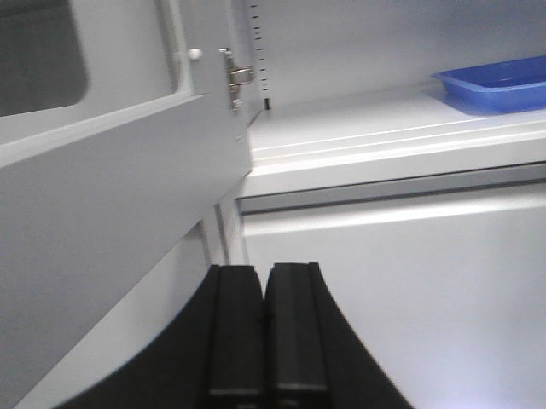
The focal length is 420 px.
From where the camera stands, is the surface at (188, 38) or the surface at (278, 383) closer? The surface at (278, 383).
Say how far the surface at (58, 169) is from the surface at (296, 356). 0.138 meters.
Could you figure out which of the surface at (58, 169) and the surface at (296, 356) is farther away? The surface at (58, 169).
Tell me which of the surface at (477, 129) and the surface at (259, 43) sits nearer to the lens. The surface at (477, 129).
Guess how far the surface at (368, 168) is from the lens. 0.444 meters.
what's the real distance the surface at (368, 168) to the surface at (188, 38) 0.226 meters.
